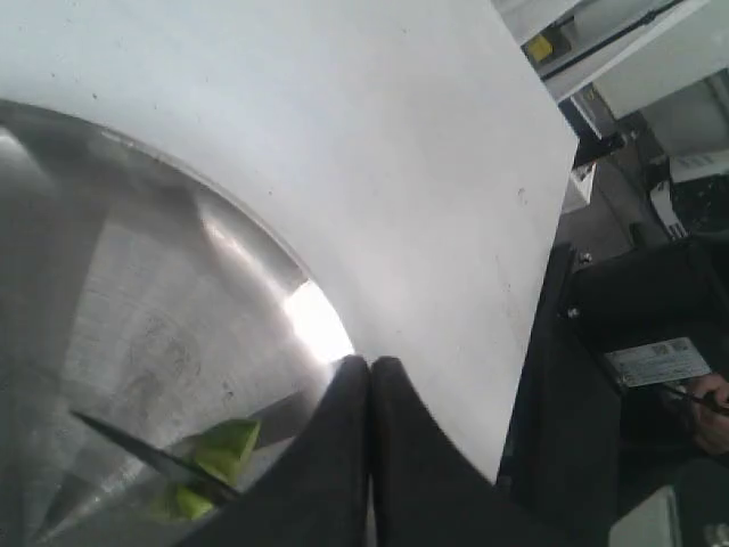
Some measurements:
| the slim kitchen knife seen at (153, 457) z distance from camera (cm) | 18 |
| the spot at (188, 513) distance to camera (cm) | 18 |
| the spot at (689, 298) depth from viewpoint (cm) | 37 |
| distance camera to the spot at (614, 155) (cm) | 318 |
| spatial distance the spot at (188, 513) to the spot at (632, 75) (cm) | 351 |
